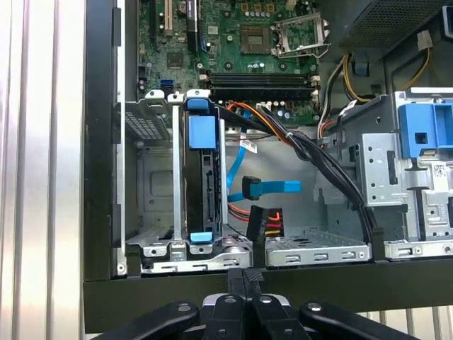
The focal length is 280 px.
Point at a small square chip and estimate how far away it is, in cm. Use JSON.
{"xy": [175, 58], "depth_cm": 37.3}
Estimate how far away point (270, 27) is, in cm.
38.8
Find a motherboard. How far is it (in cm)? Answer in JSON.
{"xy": [216, 45], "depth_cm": 38.1}
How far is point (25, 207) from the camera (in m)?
0.35
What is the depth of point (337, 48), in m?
0.37
